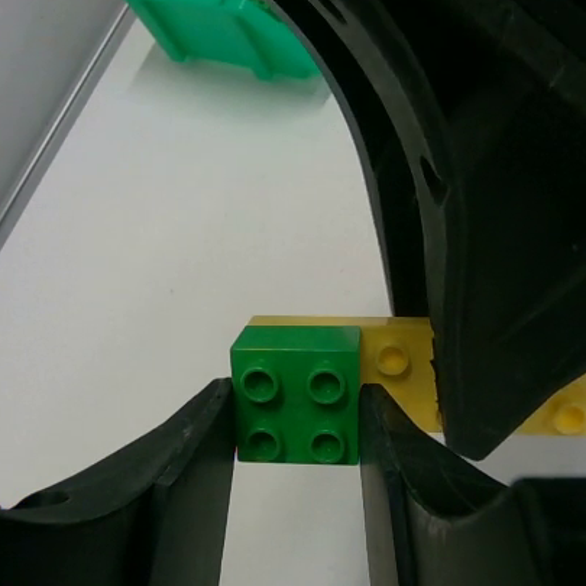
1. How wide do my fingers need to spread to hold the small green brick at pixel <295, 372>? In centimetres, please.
About 2.9 centimetres.
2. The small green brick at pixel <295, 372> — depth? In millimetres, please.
135 millimetres.
